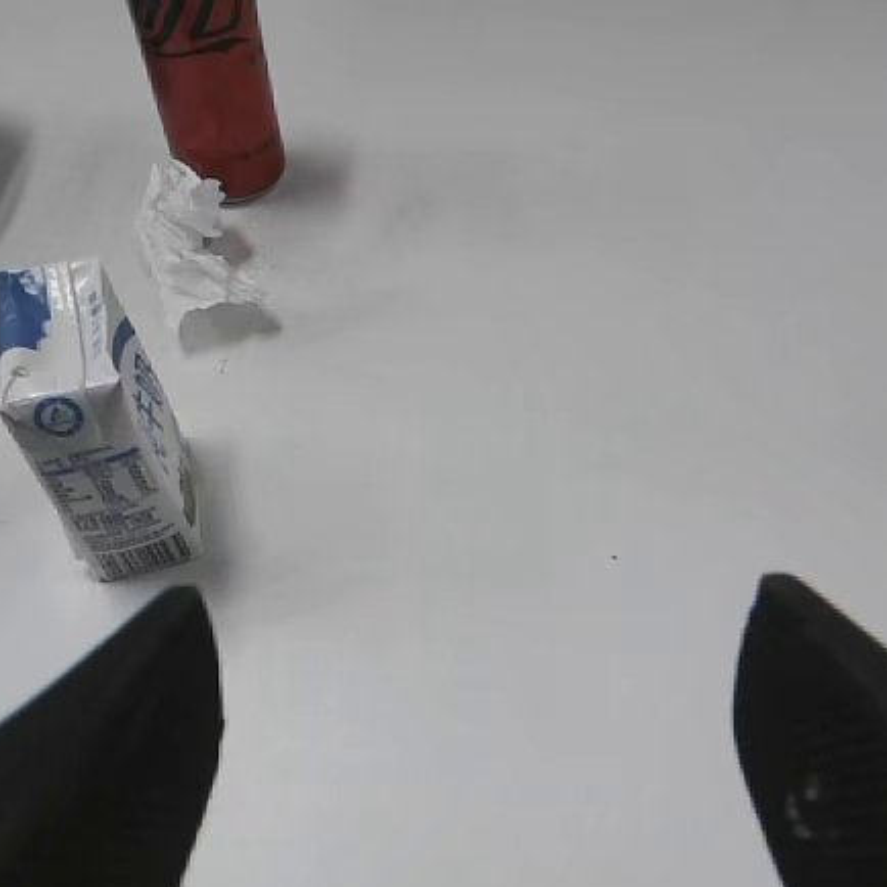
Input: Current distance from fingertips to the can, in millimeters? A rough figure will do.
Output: 404
